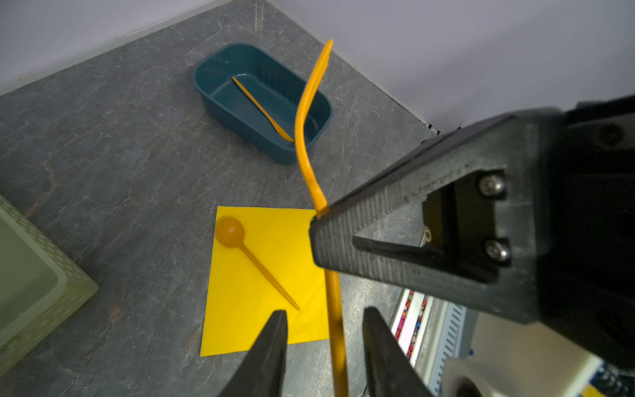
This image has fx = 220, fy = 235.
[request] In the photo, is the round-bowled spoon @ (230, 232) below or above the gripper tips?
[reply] In the photo, the round-bowled spoon @ (230, 232) is above the gripper tips.
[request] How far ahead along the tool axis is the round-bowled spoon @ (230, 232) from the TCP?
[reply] I'd say 228mm.
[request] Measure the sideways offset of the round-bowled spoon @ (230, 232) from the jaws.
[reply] Roughly 139mm left.
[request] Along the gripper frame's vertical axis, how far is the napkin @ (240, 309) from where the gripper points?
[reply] The gripper should go 198mm down.
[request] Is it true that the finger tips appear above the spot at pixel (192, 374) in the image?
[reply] Yes.
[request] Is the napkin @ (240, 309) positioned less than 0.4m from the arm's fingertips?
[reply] Yes
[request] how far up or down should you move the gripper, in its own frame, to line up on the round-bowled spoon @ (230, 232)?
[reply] It's 115mm down.
